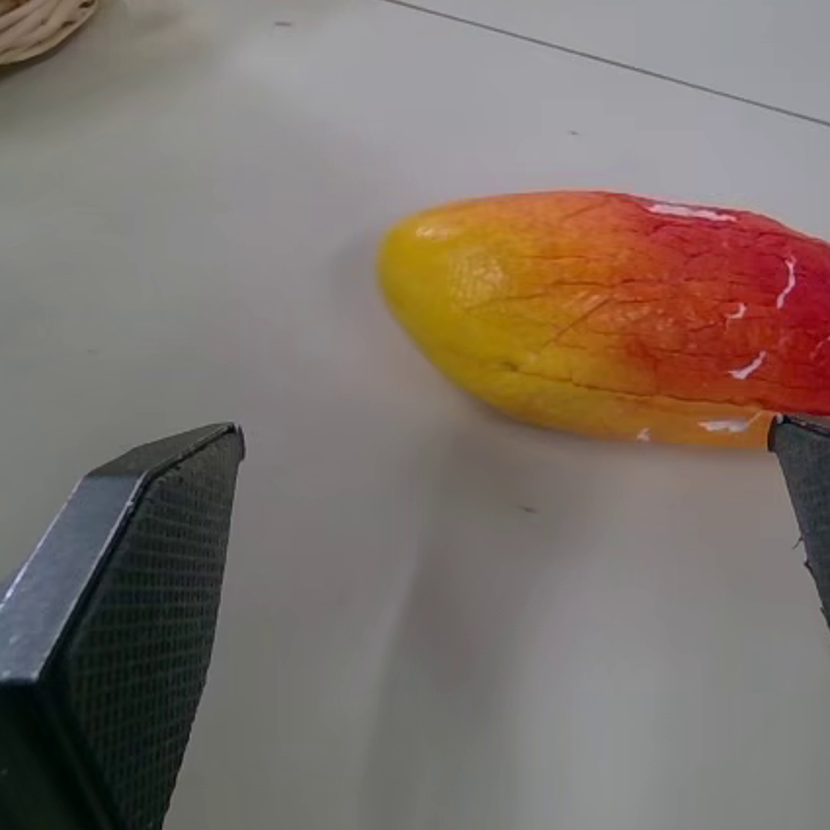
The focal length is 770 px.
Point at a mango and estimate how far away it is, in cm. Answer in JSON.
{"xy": [643, 315], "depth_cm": 14.0}
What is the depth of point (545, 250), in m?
0.147
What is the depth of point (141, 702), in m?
0.068
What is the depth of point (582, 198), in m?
0.158
